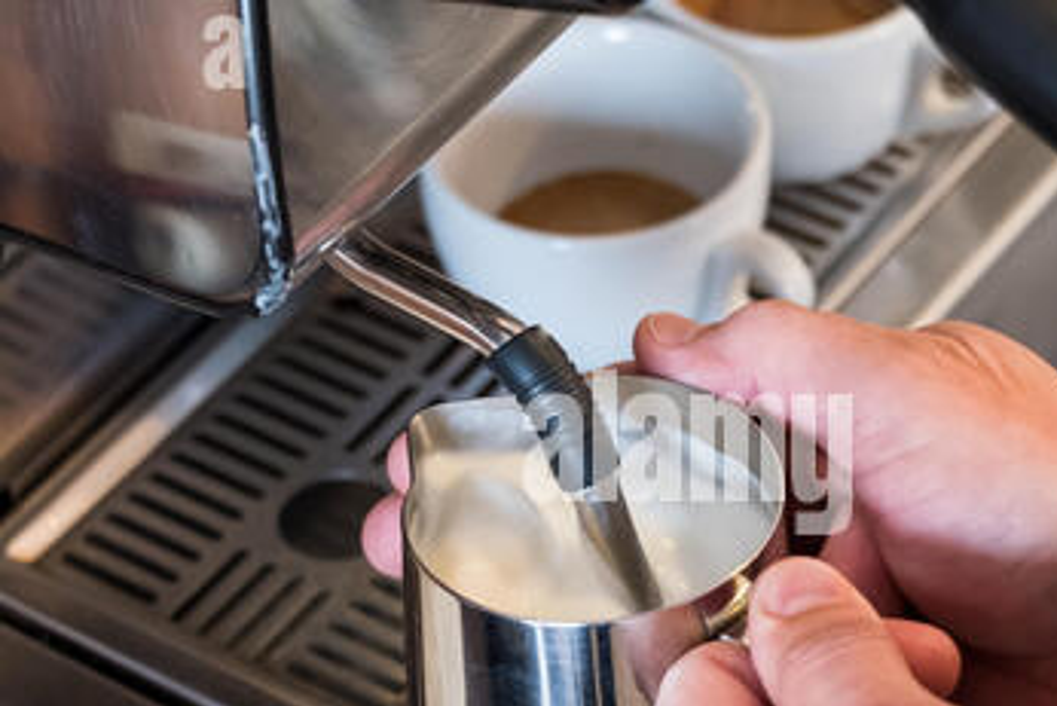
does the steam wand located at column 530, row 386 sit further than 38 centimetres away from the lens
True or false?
true
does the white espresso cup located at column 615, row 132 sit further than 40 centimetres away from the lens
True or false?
true
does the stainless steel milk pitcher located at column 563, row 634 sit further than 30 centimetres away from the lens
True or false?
true
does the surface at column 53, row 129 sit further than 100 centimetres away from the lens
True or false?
false
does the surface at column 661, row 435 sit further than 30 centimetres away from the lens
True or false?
true
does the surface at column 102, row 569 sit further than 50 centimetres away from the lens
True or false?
true
